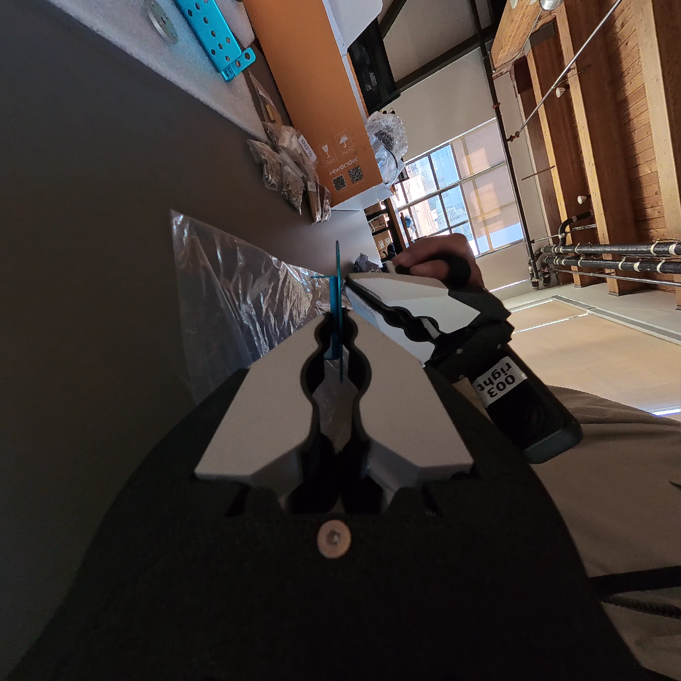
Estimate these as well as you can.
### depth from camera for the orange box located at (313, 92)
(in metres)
Estimated at 0.356 m.

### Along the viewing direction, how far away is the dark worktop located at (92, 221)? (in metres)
Somewhere near 0.108 m.

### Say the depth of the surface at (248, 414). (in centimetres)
7.8 cm from the camera.

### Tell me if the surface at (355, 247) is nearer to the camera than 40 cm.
No.

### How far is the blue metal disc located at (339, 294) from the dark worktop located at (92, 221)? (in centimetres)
Straight line: 10.0 cm.

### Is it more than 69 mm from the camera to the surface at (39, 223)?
Yes.

